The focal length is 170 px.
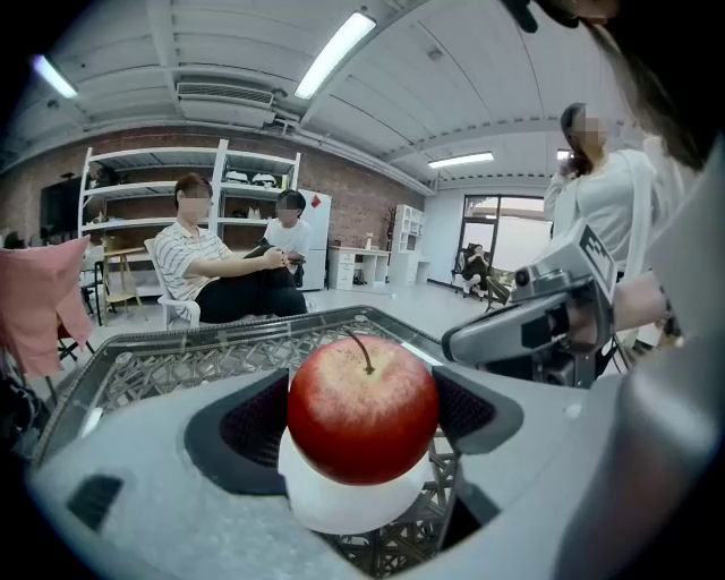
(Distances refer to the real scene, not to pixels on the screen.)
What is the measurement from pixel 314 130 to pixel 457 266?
444.0 cm

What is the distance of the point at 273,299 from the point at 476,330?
35.17 inches

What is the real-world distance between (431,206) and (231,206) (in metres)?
4.725

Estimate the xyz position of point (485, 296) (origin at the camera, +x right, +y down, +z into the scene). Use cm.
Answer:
(273.5, 20.9, 333.8)

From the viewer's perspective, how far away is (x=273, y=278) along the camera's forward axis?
0.798 meters

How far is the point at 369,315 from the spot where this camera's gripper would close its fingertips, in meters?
0.327

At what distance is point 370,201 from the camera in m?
3.490

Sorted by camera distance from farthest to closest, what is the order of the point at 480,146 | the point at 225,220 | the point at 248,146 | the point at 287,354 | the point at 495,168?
the point at 495,168, the point at 480,146, the point at 248,146, the point at 225,220, the point at 287,354

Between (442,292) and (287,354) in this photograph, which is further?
(442,292)

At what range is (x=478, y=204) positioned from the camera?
3654 mm

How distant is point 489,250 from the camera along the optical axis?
3.656 meters

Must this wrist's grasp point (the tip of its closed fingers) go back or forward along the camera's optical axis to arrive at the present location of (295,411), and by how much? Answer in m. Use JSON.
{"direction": "back", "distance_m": 0.026}

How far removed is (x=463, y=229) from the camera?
402.4 centimetres

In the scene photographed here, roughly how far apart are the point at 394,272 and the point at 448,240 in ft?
5.819

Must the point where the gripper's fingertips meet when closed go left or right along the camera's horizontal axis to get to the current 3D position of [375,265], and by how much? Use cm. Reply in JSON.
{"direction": "right", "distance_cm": 25.1}

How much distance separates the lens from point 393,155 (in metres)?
2.926

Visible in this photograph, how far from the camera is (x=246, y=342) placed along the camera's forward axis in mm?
258

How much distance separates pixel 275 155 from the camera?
214.0 centimetres

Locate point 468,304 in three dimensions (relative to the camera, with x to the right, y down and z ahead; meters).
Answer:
(2.013, 0.330, 2.951)

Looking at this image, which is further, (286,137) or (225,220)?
(286,137)

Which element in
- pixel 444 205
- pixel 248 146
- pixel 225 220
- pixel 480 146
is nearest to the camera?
pixel 225 220

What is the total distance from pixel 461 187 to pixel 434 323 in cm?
381.0

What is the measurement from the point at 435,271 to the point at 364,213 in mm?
2587

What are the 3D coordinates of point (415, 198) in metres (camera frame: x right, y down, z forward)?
(1.453, -2.455, 4.334)

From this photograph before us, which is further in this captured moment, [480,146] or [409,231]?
[409,231]

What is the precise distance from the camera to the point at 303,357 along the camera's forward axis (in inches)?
10.02

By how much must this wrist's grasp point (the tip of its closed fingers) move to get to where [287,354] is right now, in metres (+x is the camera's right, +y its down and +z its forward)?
(-0.131, 0.056, 0.144)
